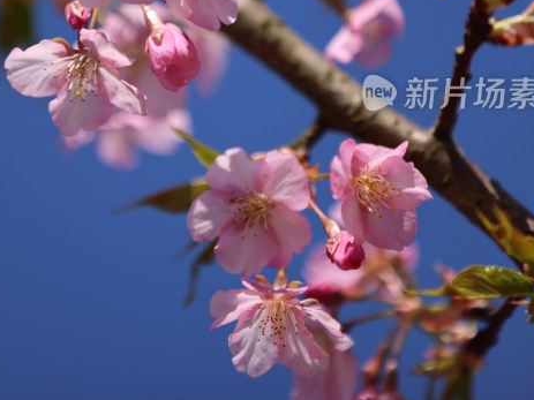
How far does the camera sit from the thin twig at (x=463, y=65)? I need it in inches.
10.1 in.

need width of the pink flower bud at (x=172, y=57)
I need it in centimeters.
1.1 cm.

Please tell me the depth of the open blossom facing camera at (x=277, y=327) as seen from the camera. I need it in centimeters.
23.8 cm.

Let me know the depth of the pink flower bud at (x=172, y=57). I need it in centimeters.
22.9 cm.

